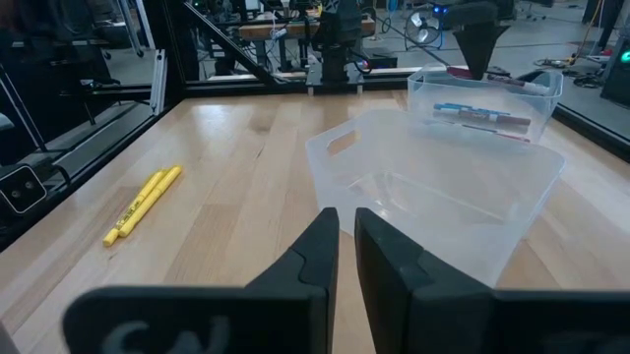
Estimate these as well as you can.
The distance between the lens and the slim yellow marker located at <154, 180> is 40.0 cm.
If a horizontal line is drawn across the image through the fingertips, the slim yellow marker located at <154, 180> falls above it.
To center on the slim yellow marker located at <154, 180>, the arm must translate left.
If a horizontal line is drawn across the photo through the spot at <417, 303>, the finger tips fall above it.
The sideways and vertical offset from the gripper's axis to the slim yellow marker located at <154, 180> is 21.5 cm left and 9.0 cm down.
